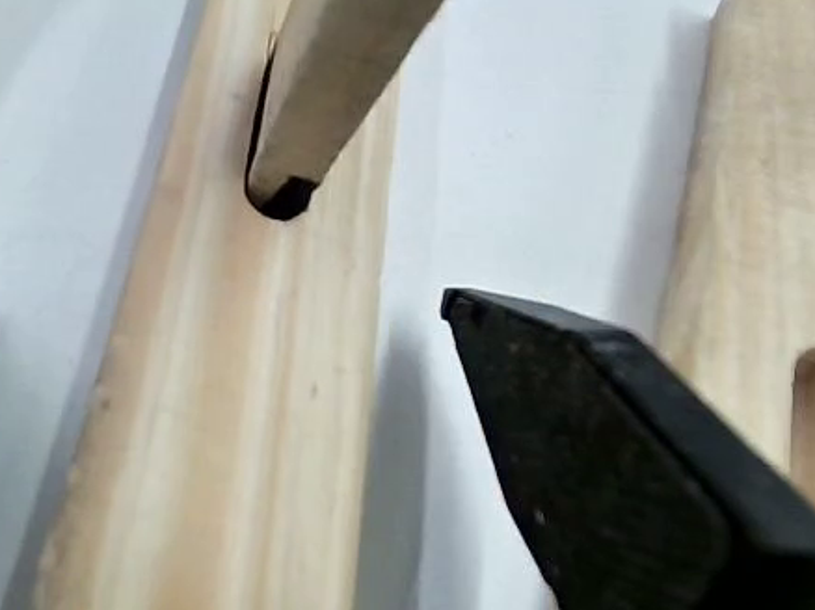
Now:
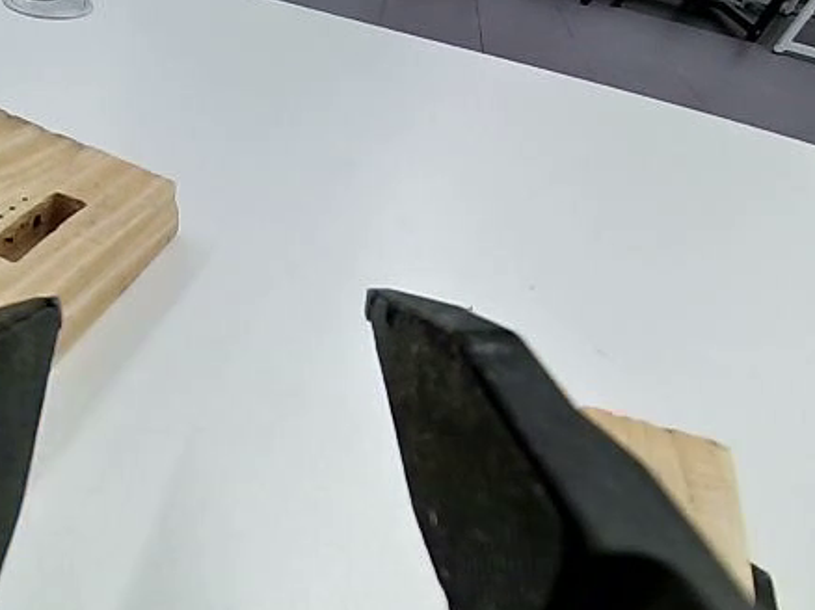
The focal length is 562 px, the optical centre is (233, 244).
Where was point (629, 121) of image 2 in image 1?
out of view
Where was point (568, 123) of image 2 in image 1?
out of view
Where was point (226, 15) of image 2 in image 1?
out of view
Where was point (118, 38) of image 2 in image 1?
out of view
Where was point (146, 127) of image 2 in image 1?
out of view
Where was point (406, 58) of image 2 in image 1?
out of view
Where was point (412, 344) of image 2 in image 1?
on the gripper
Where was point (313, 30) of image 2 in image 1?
out of view
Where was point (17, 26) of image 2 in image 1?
out of view
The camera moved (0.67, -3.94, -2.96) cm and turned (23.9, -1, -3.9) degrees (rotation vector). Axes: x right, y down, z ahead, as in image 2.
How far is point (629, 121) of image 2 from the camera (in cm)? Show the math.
Match in image 1: out of view, so can't triangulate
Depth by eye ≈ 34.5 cm
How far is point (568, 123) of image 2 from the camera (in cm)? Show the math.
Match in image 1: out of view, so can't triangulate
Depth by eye ≈ 33.4 cm
